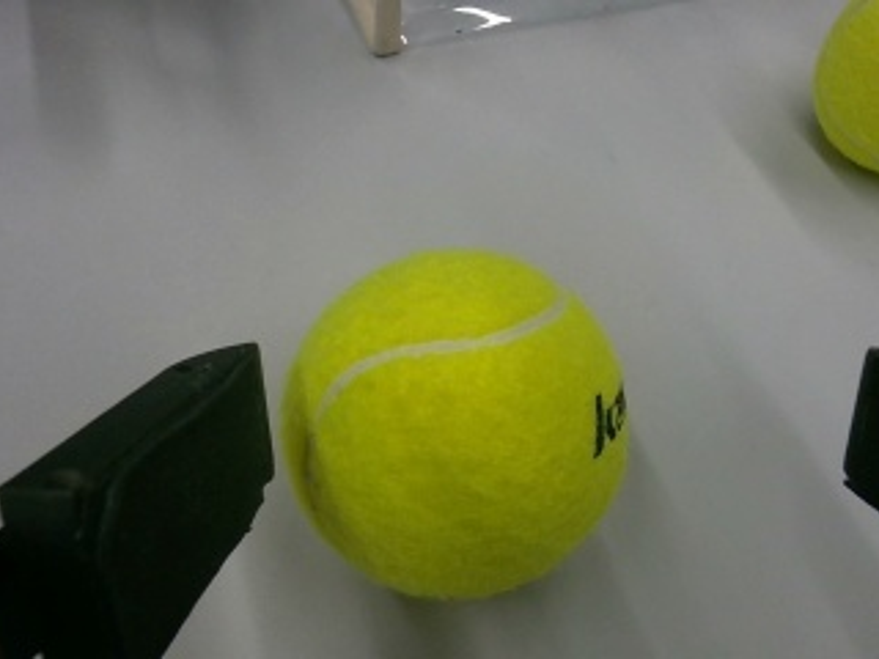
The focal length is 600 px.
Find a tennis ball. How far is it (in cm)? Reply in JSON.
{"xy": [457, 429], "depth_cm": 8.8}
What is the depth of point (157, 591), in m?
0.06
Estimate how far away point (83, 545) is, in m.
0.05
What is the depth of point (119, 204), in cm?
17.8
